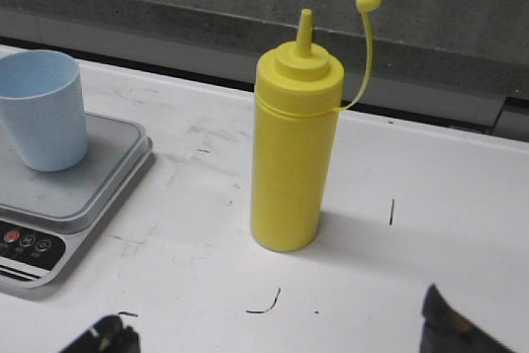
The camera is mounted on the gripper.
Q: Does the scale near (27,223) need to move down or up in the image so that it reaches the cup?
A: Up
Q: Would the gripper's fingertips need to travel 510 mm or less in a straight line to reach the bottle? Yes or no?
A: Yes
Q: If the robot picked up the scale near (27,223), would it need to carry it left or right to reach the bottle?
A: Right
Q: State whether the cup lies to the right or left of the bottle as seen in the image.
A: Left
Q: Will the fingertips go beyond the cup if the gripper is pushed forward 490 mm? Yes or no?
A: Yes
